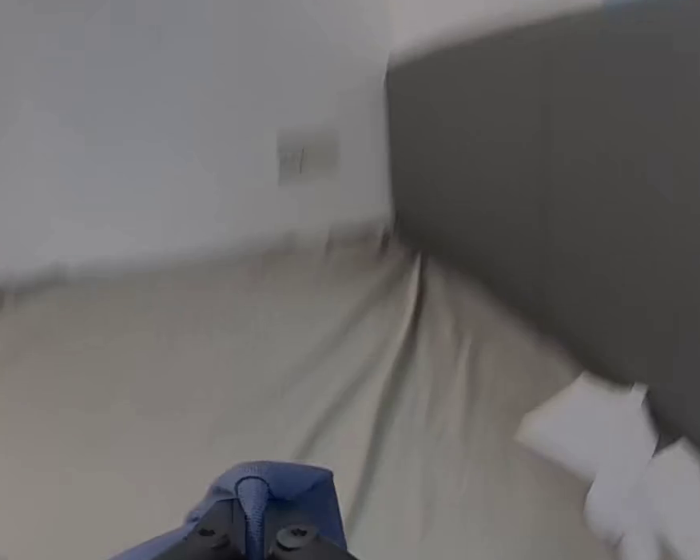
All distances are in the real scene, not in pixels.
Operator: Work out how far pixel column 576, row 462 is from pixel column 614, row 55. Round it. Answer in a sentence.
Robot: A string stretched from pixel column 576, row 462 to pixel column 614, row 55 would measure 18 inches.
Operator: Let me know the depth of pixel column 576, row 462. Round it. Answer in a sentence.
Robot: Along the camera's viewing axis, pixel column 576, row 462 is 18 inches out.
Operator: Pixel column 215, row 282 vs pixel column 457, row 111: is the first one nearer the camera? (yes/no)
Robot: No.
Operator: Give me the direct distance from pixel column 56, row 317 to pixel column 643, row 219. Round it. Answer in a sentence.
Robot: The real-world distance between pixel column 56, row 317 and pixel column 643, row 219 is approximately 44 inches.
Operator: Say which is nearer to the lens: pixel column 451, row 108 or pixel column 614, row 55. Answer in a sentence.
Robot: Measured from the camera, the closer of pixel column 451, row 108 and pixel column 614, row 55 is pixel column 614, row 55.
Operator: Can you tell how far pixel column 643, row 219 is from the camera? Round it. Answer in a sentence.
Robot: In camera coordinates, pixel column 643, row 219 has a depth of 18 inches.
